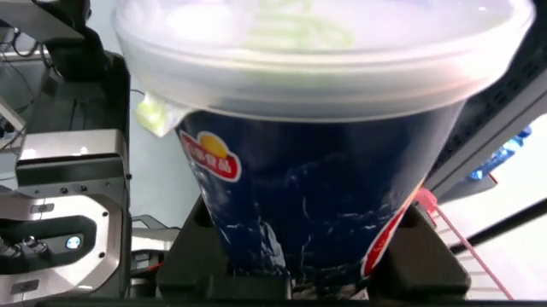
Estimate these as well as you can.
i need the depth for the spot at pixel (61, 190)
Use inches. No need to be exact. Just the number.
16

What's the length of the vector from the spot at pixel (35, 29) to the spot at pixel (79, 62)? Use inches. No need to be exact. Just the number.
3

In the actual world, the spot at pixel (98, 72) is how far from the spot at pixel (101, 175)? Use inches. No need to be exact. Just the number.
7

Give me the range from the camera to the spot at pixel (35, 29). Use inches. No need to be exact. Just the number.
16

